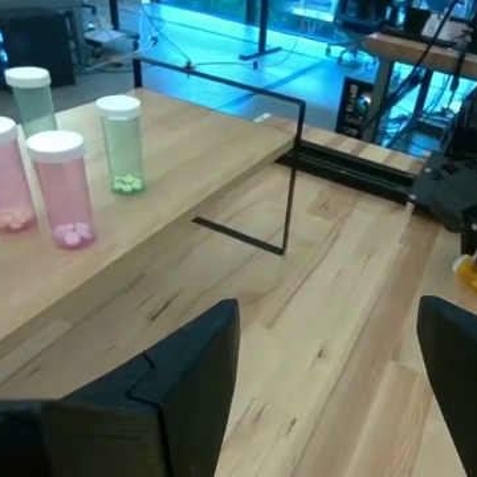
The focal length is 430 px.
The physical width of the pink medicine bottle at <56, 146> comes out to 2.3cm.
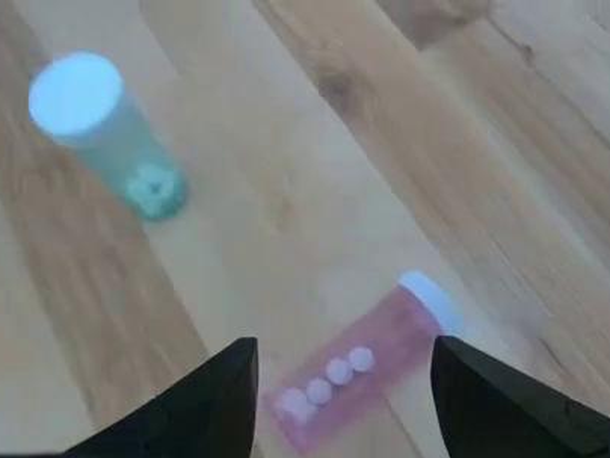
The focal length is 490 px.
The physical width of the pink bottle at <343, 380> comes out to 2.3cm.
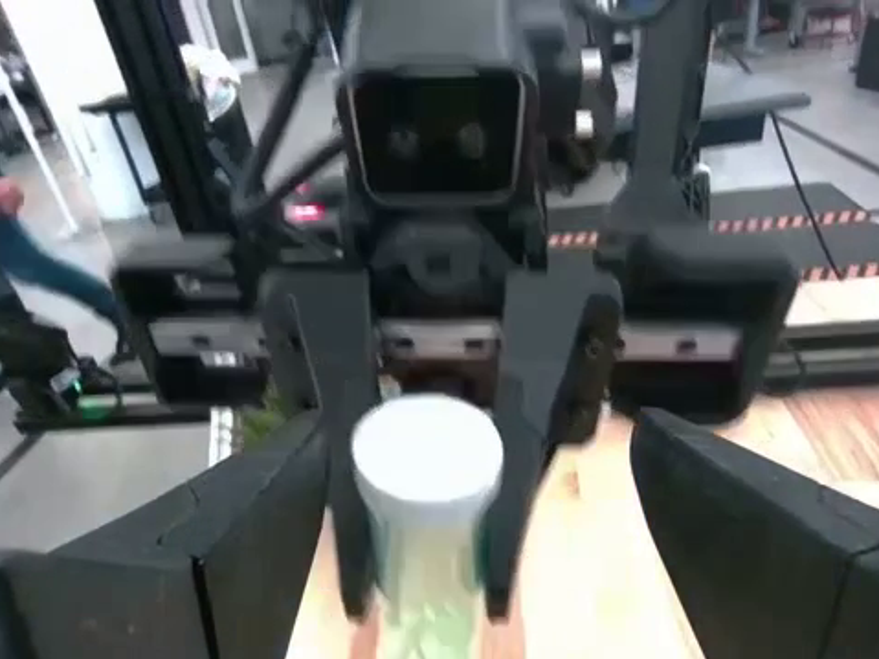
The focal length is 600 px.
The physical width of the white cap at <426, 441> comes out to 2.5cm.
